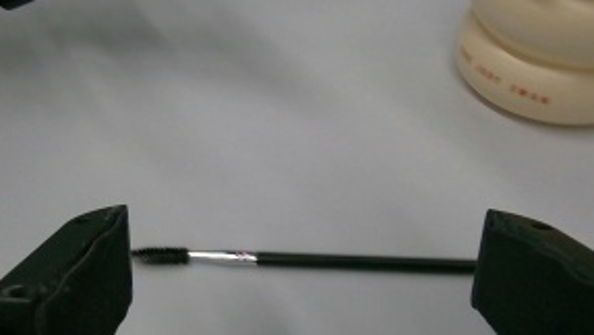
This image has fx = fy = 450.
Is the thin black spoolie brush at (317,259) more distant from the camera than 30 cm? No.
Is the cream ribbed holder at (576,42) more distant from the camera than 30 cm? No.
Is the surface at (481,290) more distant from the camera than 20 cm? No.
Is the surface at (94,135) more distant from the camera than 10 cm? Yes.
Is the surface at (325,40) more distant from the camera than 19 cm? Yes.
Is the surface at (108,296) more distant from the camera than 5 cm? Yes.
